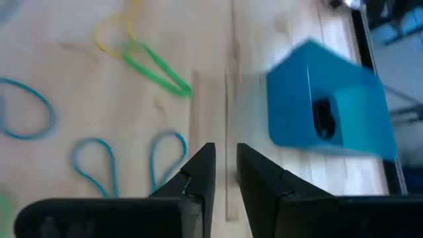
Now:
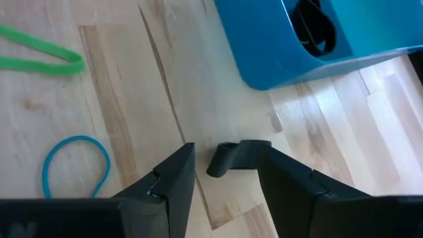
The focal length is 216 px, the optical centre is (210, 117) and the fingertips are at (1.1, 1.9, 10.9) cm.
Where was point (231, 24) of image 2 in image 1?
[273, 98]
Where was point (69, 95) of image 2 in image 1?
[177, 108]
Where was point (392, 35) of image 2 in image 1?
[372, 142]
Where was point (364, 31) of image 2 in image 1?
[355, 133]
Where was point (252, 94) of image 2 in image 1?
[271, 146]
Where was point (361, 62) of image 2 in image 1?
[347, 152]
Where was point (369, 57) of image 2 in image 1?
[353, 151]
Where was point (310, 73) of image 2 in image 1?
[312, 147]
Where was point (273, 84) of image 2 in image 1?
[286, 145]
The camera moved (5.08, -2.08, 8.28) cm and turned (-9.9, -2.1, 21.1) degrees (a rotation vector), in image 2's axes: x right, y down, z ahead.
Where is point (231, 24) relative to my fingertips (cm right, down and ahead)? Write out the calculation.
Same point in image 1: (273, 98)
Lens distortion: small
Corrected for the turn = (273, 98) rotated by (9.9, 2.1, -21.1) degrees = (266, 35)
Shift in x = 266 - 231 = 35 px
Pixels from centre = 266 - 210 = 56 px
Depth = (focal length * move right - pixels from centre * move ahead) / shift = (216 * 5.08 - 56 * 8.28) / 35 = (1097.28 - 463.68) / 35 = 633.6 / 35 = 18.1 cm
Right of the camera = (x - centre x) * depth / focal length = (231 - 210) * 18.1 / 216 = 1.8 cm
Down from the camera = (y - centre y) * depth / focal length = (24 - 117) * 18.1 / 216 = -7.8 cm
From the fingertips = (right, down, depth) - fingertips = (1.8, -7.8, 18.1) - (1.1, 1.9, 10.9) = (0.7, -9.7, 7.2) cm
Between the fingers? no
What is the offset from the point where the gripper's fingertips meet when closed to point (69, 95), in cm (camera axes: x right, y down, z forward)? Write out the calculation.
Same point in image 1: (177, 108)
Lens distortion: small
Corrected for the turn = (177, 108) rotated by (9.9, 2.1, -21.1) degrees = (177, 82)
Shift in x = 177 - 69 = 108 px
Pixels from centre = 177 - 210 = -33 px
Depth = (focal length * move right - pixels from centre * move ahead) / shift = (216 * 5.08 - (-33) * 8.28) / 108 = (1097.28 - (-273.24)) / 108 = 1370.52 / 108 = 12.7 cm
Right of the camera = (x - centre x) * depth / focal length = (69 - 210) * 12.7 / 216 = -8.3 cm
Down from the camera = (y - centre y) * depth / focal length = (95 - 117) * 12.7 / 216 = -1.3 cm
From the fingertips = (right, down, depth) - fingertips = (-8.3, -1.3, 12.7) - (1.1, 1.9, 10.9) = (-9.4, -3.2, 1.8) cm
Between the fingers? no
